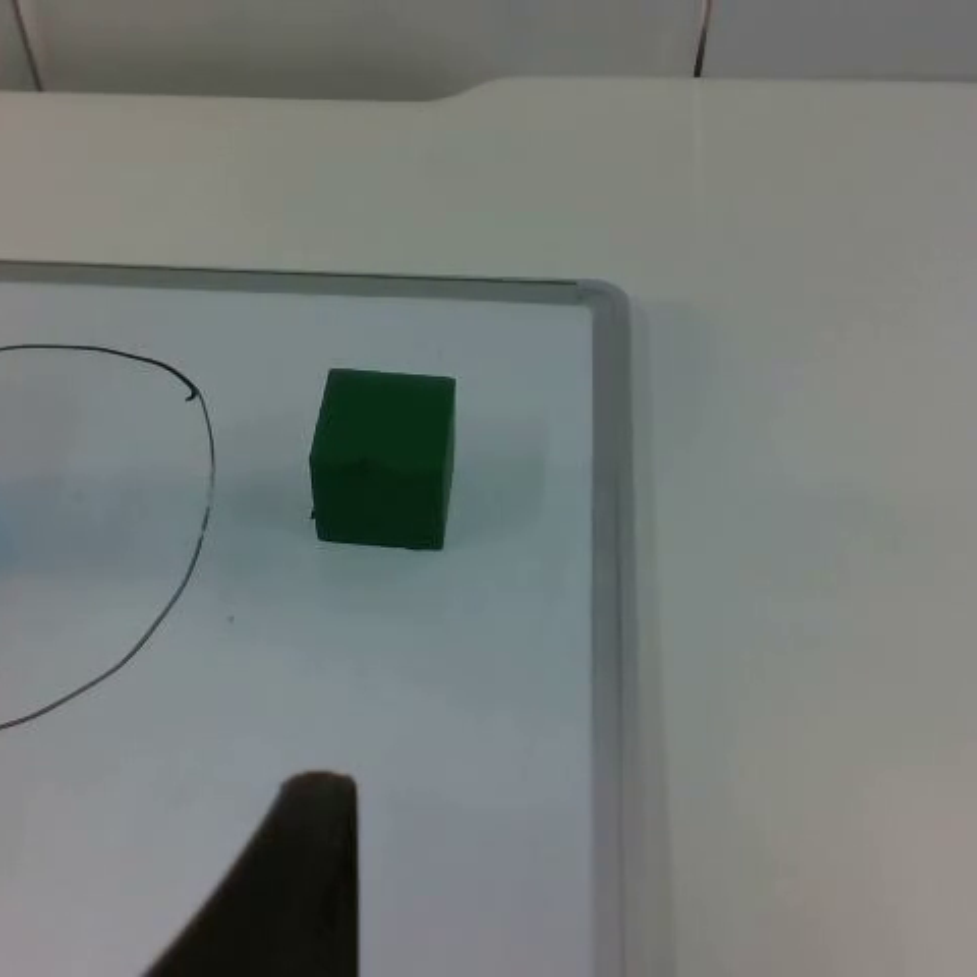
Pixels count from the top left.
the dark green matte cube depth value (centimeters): 44.9
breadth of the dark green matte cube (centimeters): 5.2
